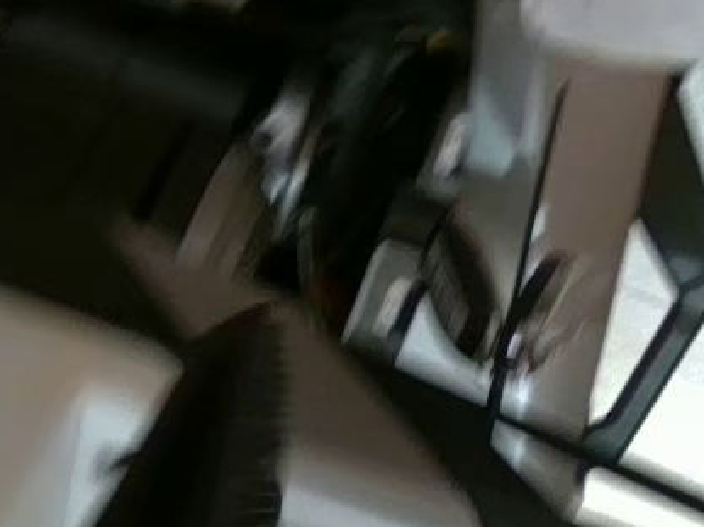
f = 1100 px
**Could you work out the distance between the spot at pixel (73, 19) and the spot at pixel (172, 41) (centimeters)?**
4.6 cm

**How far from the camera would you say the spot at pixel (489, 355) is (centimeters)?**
32.3 cm

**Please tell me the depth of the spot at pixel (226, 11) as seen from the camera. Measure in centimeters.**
49.0 cm

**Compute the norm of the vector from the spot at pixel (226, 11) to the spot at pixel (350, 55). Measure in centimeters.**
5.7 cm

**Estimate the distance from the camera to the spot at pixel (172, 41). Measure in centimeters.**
52.1 cm

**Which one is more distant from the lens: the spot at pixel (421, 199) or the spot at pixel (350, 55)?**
The spot at pixel (421, 199)

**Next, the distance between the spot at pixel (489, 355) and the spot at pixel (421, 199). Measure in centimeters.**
29.8 cm

